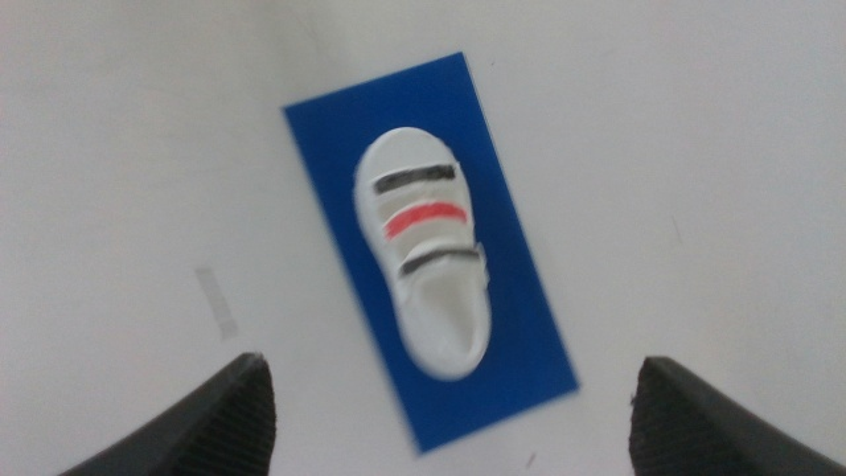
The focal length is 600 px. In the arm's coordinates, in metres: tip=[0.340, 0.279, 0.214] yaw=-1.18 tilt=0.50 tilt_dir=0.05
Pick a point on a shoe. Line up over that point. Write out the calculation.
Shoe: pixel (430, 243)
Going straight down, the gripper lands at: (367, 348)
Offset right in the image ≈ 0.025 m
Offset up in the image ≈ 0.049 m
Image right, in the arm's axes = (cos(yaw), sin(yaw)) = (cos(-1.18), sin(-1.18)) = (0.381, -0.925)
Image up, in the arm's axes = (-sin(yaw), cos(yaw)) = (0.925, 0.381)
Move = offset right × image right + offset up × image up = 0.025 × (0.381, -0.925) + 0.049 × (0.925, 0.381) = (0.055, -0.004) m
Target = tip + move = (0.340, 0.279) + (0.055, -0.004) = (0.395, 0.275) m
Length of the move = √(0.055² + (-0.004)²) = 0.055 m
Lined up before moving (within 0.02 m)? 0.055 ≥ 0.02, so no
